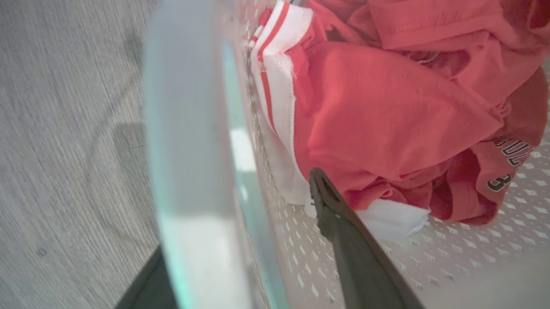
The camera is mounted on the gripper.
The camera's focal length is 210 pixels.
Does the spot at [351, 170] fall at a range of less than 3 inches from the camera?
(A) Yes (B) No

(B)

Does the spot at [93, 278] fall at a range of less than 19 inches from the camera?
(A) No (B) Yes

(B)

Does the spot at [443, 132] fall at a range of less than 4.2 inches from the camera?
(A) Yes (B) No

(B)

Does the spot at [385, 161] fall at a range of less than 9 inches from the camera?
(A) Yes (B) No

(A)

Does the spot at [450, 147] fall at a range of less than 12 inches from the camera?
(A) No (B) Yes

(B)

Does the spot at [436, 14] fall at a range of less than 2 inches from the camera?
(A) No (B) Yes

(A)

